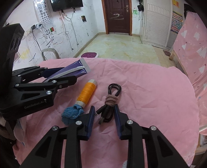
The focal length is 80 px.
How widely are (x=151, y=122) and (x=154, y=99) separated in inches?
1.69

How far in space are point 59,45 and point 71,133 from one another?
1420 millimetres

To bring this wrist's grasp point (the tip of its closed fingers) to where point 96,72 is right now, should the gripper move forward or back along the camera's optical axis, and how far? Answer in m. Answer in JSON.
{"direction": "forward", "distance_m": 0.043}

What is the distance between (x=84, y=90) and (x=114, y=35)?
9.033ft

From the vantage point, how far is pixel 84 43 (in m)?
1.749

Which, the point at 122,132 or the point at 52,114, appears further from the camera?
the point at 52,114

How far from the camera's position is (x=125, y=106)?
125 mm

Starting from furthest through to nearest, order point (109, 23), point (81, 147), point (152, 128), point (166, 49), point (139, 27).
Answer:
point (109, 23) > point (139, 27) > point (166, 49) > point (81, 147) > point (152, 128)

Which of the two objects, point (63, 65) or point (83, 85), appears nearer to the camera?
point (83, 85)

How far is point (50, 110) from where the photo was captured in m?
0.131

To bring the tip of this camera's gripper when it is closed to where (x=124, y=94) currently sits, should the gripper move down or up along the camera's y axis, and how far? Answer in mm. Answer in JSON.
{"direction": "up", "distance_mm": 26}

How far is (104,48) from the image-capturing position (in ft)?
5.557

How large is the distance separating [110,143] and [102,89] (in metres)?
0.095

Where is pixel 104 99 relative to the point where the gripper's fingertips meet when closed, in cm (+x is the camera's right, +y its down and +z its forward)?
(0.0, -1.7, 0.7)

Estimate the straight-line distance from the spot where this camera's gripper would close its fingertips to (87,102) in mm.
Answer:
31

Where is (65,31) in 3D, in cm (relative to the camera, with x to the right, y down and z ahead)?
(-68.5, -102.4, 103.5)

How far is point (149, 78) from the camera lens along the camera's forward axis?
0.147 metres

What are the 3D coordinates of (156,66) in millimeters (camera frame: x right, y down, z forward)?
(131, -53, 162)

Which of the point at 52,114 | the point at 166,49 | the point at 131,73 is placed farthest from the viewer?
the point at 166,49

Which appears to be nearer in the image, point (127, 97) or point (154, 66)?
point (127, 97)

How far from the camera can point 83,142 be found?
0.315ft

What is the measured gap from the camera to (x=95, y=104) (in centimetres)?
13.2

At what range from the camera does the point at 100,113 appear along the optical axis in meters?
0.122

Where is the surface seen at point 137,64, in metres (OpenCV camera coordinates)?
(0.080, -0.056, 0.169)

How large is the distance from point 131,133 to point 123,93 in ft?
0.268

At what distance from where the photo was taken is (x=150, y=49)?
1.573m

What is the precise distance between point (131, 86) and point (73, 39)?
166.6 centimetres
